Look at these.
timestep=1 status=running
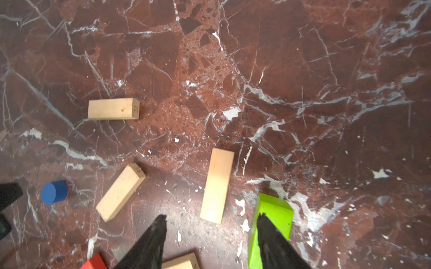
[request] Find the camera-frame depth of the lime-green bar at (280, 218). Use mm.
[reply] 139 mm
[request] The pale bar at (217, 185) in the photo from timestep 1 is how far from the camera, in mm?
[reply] 169 mm
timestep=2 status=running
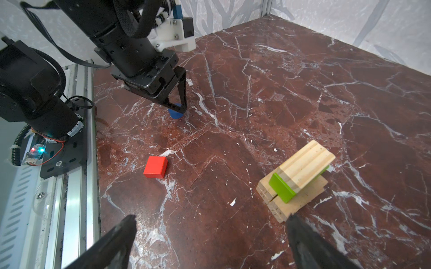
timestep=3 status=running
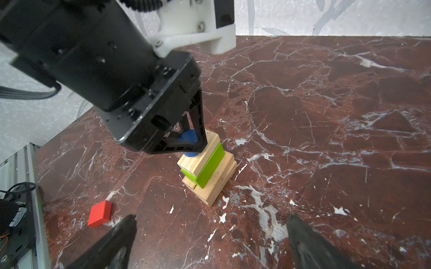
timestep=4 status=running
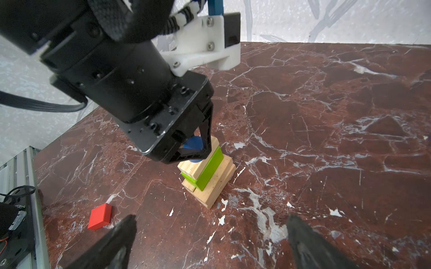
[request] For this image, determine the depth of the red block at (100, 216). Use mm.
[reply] 259 mm
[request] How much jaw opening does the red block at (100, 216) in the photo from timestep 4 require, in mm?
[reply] 37 mm
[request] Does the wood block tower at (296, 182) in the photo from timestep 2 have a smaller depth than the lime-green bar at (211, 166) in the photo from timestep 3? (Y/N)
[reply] Y
